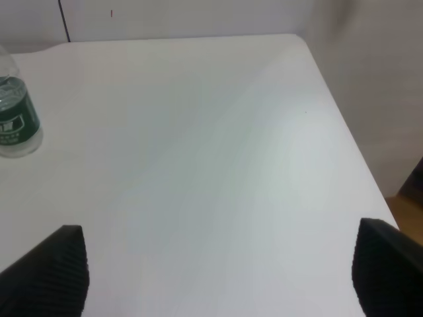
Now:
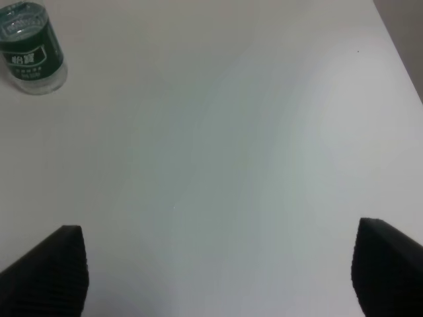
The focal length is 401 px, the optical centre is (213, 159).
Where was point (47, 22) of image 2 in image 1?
[25, 94]
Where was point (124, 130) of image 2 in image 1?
[96, 187]
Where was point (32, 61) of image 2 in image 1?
[10, 128]
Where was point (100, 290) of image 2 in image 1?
out of view
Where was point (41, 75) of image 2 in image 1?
[18, 140]
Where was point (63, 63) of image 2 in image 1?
[39, 128]
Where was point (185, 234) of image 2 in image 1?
[152, 283]
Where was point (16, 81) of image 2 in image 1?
out of view
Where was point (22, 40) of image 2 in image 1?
[2, 111]
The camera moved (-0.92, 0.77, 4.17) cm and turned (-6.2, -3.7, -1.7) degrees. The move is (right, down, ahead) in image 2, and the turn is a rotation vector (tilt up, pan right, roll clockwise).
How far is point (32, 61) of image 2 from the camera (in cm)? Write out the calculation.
Same point in image 1: (10, 128)
Lens distortion: small
Corrected for the turn = (10, 128) rotated by (6.2, 3.7, 1.7) degrees = (40, 80)
Parallax in y = 80 - 61 = 19 px
Pixels from centre = 80 - 159 = -79 px
Depth = (focal length * move down - pixels from centre * move ahead) / parallax = (401 * 0.77 - (-79) * 4.17) / 19 = (308.77 - (-329.43)) / 19 = 638.2 / 19 = 33.6 cm
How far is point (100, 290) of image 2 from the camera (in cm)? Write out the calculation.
Same point in image 1: out of view, so can't triangulate
Estimated depth ~ 28.1 cm
